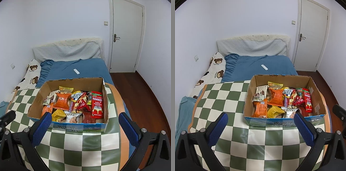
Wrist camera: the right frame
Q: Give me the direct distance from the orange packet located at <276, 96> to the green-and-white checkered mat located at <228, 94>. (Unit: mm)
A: 281 mm.
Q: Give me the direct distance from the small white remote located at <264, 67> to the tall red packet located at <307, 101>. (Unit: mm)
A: 1011 mm.
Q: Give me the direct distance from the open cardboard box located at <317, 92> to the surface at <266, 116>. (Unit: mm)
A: 272 mm.
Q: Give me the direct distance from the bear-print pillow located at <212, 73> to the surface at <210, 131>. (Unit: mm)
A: 1262 mm.
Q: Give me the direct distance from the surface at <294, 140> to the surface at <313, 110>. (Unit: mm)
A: 176 mm.
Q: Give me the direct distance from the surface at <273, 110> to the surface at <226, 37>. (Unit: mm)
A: 1663 mm.
